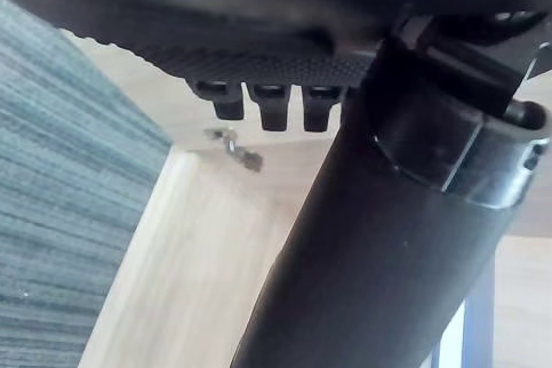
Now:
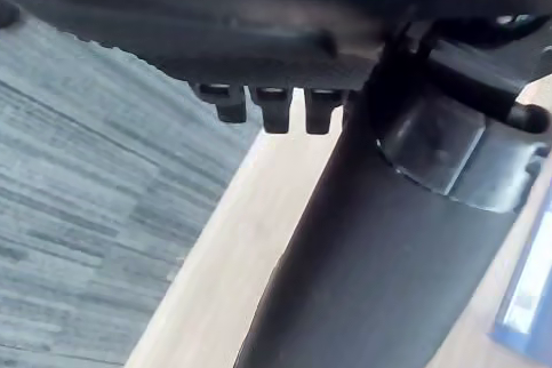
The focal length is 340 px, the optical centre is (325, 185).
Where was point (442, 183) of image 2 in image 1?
moved
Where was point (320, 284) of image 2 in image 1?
on the gripper
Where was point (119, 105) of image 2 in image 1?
out of view
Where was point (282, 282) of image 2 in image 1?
on the gripper
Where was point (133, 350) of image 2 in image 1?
out of view
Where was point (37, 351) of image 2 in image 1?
out of view
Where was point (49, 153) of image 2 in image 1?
out of view
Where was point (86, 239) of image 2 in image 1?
out of view
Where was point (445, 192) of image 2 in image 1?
moved
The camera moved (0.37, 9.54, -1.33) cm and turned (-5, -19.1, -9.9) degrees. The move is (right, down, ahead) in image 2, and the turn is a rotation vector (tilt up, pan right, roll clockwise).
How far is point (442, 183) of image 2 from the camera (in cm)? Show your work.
Match in image 1: it moved, so can't triangulate
Depth ≈ 4.4 cm
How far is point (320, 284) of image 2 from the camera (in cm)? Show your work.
Match in image 1: it moves with the camera, so can't triangulate
Depth ≈ 5.0 cm
